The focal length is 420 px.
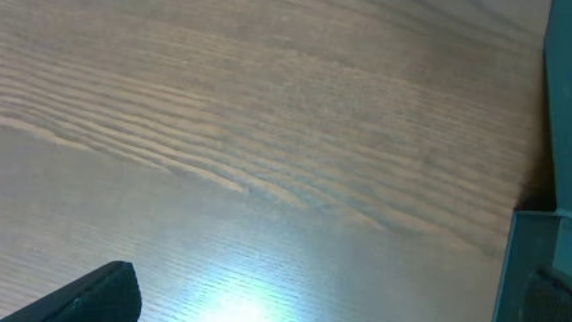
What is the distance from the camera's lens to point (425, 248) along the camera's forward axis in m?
0.38

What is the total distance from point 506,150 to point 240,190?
25.3 centimetres

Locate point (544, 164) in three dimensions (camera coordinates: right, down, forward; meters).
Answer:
(0.239, 0.004, 0.367)

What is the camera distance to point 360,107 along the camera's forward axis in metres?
0.40

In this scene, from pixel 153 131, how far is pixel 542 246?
35.9 cm

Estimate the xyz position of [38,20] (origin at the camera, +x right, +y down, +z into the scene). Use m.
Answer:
(-0.258, -0.148, 0.455)

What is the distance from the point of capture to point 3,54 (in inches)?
17.98

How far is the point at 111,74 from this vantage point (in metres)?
0.44

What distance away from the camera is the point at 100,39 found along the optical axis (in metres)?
0.44

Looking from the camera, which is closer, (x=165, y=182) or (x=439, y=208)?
(x=439, y=208)

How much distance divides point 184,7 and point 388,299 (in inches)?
13.70

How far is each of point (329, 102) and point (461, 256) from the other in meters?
0.19

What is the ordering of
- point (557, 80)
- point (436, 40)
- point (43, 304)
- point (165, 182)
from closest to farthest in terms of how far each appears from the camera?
point (43, 304) → point (557, 80) → point (436, 40) → point (165, 182)

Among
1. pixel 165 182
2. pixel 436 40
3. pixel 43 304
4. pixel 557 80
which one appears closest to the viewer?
pixel 43 304

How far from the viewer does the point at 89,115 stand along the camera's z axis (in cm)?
43.6

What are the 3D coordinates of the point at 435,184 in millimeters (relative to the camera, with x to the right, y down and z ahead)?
(139, 22, 380)

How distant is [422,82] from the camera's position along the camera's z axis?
0.39 metres

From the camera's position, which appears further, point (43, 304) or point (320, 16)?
point (320, 16)

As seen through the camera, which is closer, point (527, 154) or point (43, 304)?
point (43, 304)

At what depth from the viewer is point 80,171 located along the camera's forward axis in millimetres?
432

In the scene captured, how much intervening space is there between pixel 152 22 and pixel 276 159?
19.2cm

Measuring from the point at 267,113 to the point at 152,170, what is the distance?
0.408 ft

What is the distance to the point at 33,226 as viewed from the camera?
435mm
